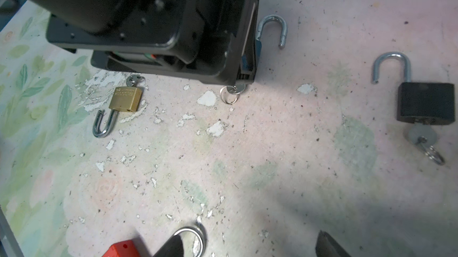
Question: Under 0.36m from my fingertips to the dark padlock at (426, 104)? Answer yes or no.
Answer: yes

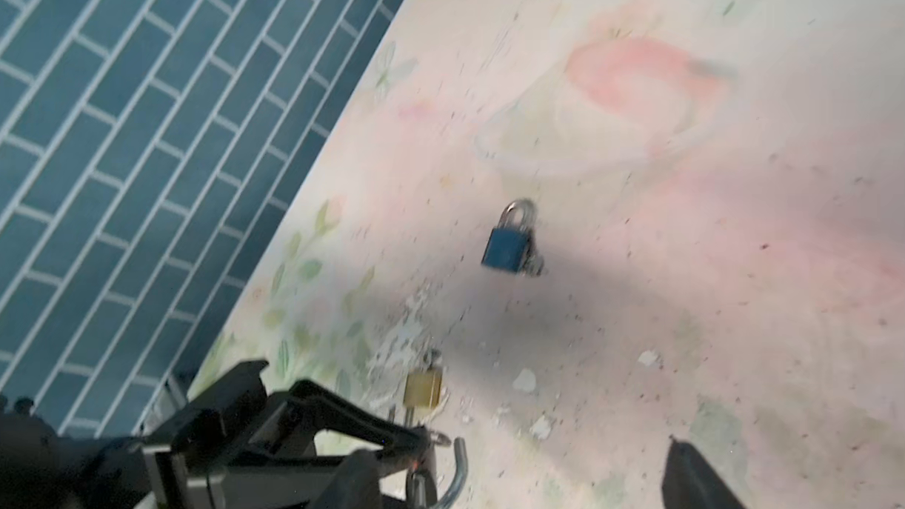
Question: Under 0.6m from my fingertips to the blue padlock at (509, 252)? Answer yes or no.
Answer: yes

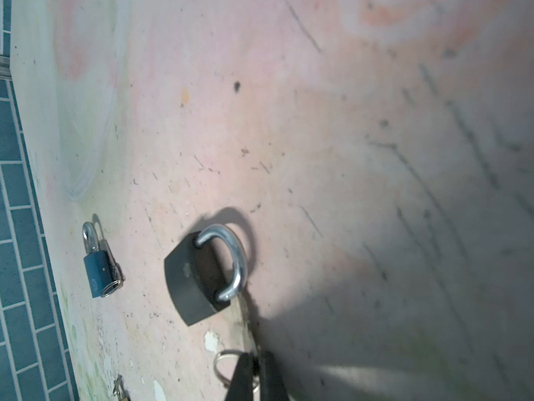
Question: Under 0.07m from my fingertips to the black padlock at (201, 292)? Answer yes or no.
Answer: yes

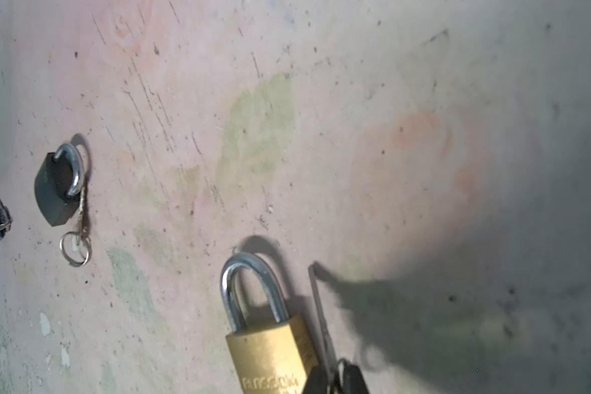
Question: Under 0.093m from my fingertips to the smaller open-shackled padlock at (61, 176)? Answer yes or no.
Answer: no

